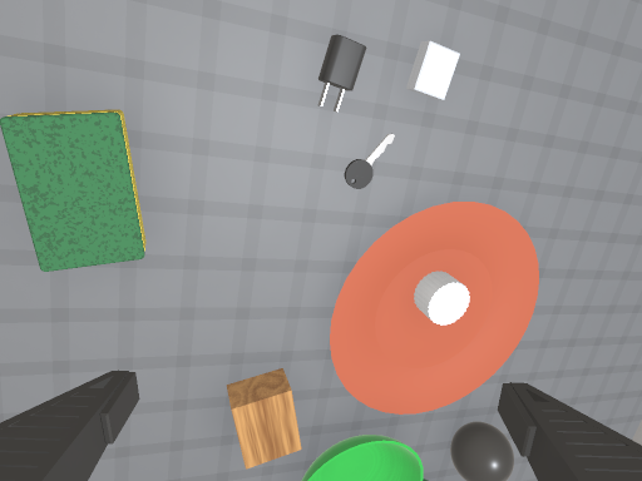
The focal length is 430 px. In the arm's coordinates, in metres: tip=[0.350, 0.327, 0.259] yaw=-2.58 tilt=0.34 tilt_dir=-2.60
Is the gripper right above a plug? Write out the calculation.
Plug: at (341, 67)
Where the gripper would land: (224, 196)
Offset right in the image ~ 0.083 m
Offset up in the image ~ 0.092 m
Image right, in the arm's axes = (cos(yaw), sin(yaw)) = (cos(-2.58), sin(-2.58)) = (-0.846, -0.533)
Image up, in the arm's axes = (-sin(yaw), cos(yaw)) = (0.533, -0.846)
Move = offset right * image right + offset up * image up = 0.083 * (-0.846, -0.533) + 0.092 * (0.533, -0.846) = (-0.021, -0.122) m
Target = tip + move = (0.350, 0.327) + (-0.021, -0.122) = (0.329, 0.205) m
Length of the move = sqrt((-0.021)**2 + (-0.122)**2) = 0.124 m
Lined up (within 0.02 m)? 0.124 >= 0.02, so no
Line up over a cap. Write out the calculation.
Cap: at (442, 297)
Where the gripper would land: (224, 196)
Offset right in the image ~ 0.183 m
Offset up in the image ~ -0.098 m
Image right, in the arm's axes = (cos(yaw), sin(yaw)) = (cos(-2.58), sin(-2.58)) = (-0.846, -0.533)
Image up, in the arm's axes = (-sin(yaw), cos(yaw)) = (0.533, -0.846)
Move = offset right * image right + offset up * image up = 0.183 * (-0.846, -0.533) + (-0.098) * (0.533, -0.846) = (-0.207, -0.015) m
Target = tip + move = (0.350, 0.327) + (-0.207, -0.015) = (0.143, 0.312) m
Length of the move = sqrt((-0.207)**2 + (-0.015)**2) = 0.208 m
Lined up already (within 0.02 m)? 0.208 >= 0.02, so no
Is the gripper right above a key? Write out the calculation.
Key: at (364, 167)
Where the gripper would land: (224, 196)
Offset right in the image ~ 0.112 m
Offset up in the image ~ 0.018 m
Image right, in the arm's axes = (cos(yaw), sin(yaw)) = (cos(-2.58), sin(-2.58)) = (-0.846, -0.533)
Image up, in the arm's axes = (-sin(yaw), cos(yaw)) = (0.533, -0.846)
Move = offset right * image right + offset up * image up = 0.112 * (-0.846, -0.533) + 0.018 * (0.533, -0.846) = (-0.085, -0.075) m
Target = tip + move = (0.350, 0.327) + (-0.085, -0.075) = (0.265, 0.252) m
Length of the move = sqrt((-0.085)**2 + (-0.075)**2) = 0.113 m
Lined up (within 0.02 m)? 0.113 >= 0.02, so no
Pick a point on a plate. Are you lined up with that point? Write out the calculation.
Plate: at (399, 335)
Where the gripper would land: (224, 196)
Offset right in the image ~ 0.159 m
Offset up in the image ~ -0.149 m
Image right, in the arm's axes = (cos(yaw), sin(yaw)) = (cos(-2.58), sin(-2.58)) = (-0.846, -0.533)
Image up, in the arm's axes = (-sin(yaw), cos(yaw)) = (0.533, -0.846)
Move = offset right * image right + offset up * image up = 0.159 * (-0.846, -0.533) + (-0.149) * (0.533, -0.846) = (-0.214, 0.041) m
Target = tip + move = (0.350, 0.327) + (-0.214, 0.041) = (0.136, 0.368) m
Length of the move = sqrt((-0.214)**2 + 0.041**2) = 0.218 m
Lined up (within 0.02 m)? 0.218 >= 0.02, so no
